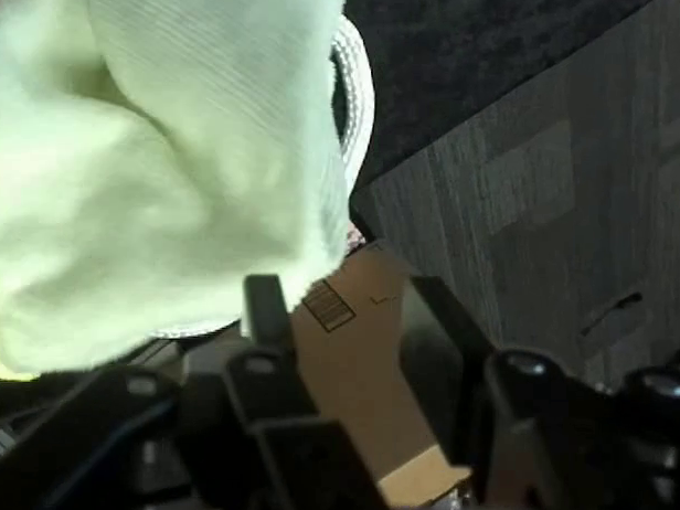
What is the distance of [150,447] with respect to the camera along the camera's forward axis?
4.37 inches

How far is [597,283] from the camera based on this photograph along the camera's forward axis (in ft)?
8.187

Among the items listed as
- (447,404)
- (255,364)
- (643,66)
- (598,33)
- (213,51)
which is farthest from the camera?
(643,66)

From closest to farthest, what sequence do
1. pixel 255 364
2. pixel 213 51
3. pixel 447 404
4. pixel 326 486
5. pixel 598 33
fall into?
pixel 326 486, pixel 255 364, pixel 447 404, pixel 213 51, pixel 598 33

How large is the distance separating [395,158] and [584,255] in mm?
2021

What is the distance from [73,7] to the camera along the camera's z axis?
0.218 meters

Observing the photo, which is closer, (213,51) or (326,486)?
(326,486)

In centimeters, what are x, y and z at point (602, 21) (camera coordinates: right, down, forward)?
(14.4, -13.2, 48.1)

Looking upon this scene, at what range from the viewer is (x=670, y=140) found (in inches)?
90.06

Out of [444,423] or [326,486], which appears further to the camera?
[444,423]

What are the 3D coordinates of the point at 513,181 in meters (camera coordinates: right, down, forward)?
(0.407, -0.179, 2.038)

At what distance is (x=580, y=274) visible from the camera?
7.929 feet

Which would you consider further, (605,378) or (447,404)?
(605,378)

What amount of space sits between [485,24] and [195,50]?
0.256 metres

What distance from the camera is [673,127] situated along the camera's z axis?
2256mm

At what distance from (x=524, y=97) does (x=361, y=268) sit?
1053 mm

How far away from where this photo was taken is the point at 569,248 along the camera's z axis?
2.319 metres

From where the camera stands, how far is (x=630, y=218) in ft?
7.844

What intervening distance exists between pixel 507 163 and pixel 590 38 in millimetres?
1527

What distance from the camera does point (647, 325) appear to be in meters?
2.799

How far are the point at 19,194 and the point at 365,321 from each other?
0.725 metres

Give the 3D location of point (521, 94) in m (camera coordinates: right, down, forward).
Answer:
(0.395, -0.359, 1.881)

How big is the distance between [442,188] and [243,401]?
1.821 m
